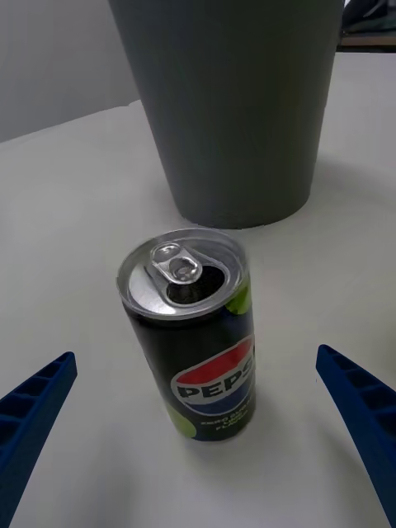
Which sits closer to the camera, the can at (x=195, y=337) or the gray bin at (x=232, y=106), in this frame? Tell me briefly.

The can, it seems.

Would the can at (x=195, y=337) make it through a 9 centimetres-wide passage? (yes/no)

yes

